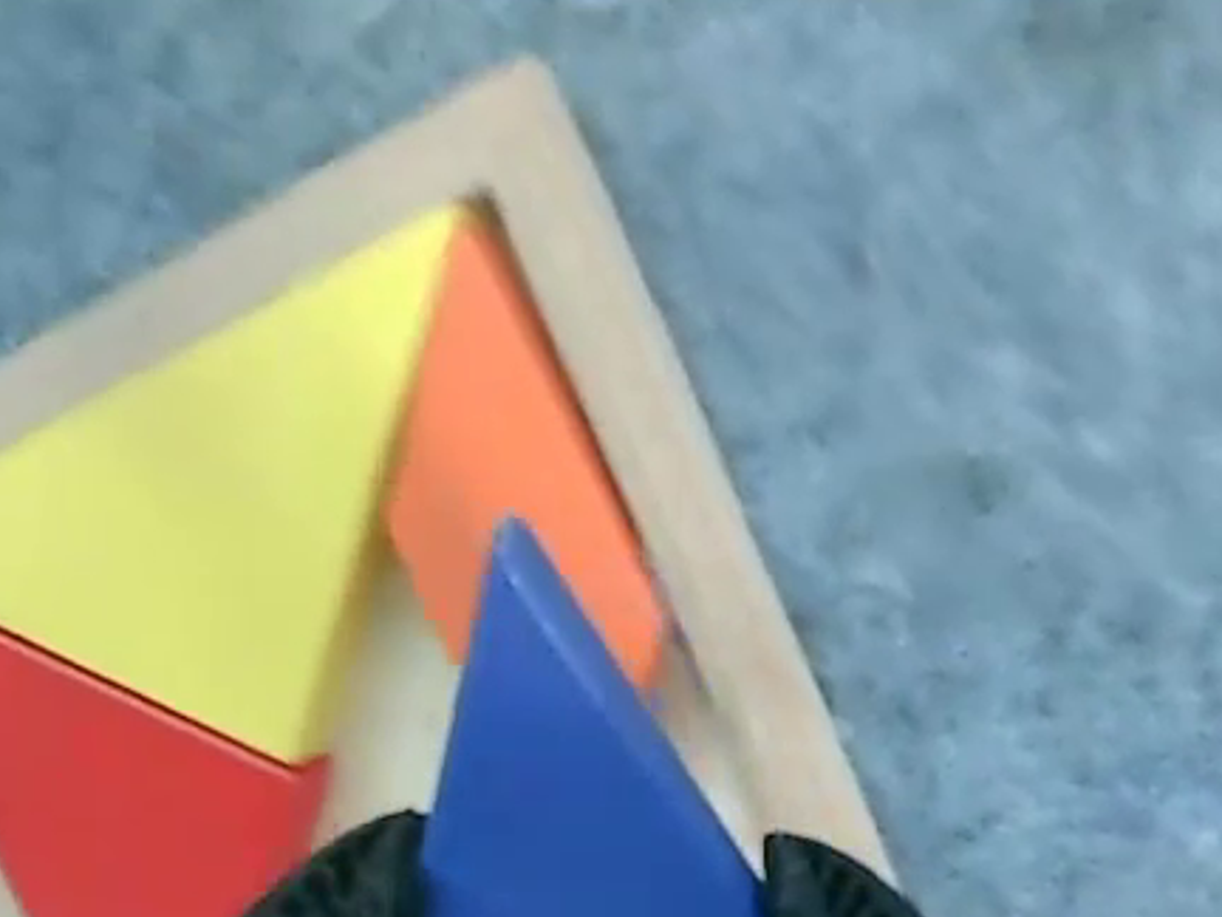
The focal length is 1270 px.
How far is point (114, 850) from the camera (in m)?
0.164
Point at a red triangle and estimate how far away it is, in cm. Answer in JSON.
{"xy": [137, 830], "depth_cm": 16.2}
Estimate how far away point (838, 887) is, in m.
0.114
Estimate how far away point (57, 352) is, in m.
0.154
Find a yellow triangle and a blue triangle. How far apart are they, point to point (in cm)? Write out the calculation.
Yellow triangle: at (173, 533), depth ~ 15.3 cm
Blue triangle: at (595, 901), depth ~ 11.7 cm
Difference across the image ~ 6.3 cm
Depth difference = 15.3 - 11.7 = 3.6 cm
Straight-line distance = sqrt(difference across the image**2 + depth difference**2) = sqrt(6.3**2 + 3.6**2) = 7.3 cm
